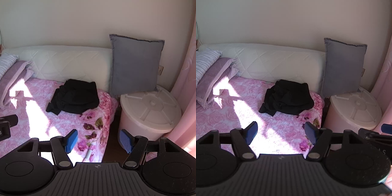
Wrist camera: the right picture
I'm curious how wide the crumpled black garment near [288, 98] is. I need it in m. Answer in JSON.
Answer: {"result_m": 0.332}
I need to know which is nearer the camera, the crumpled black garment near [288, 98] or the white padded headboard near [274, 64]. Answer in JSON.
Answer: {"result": "crumpled black garment"}
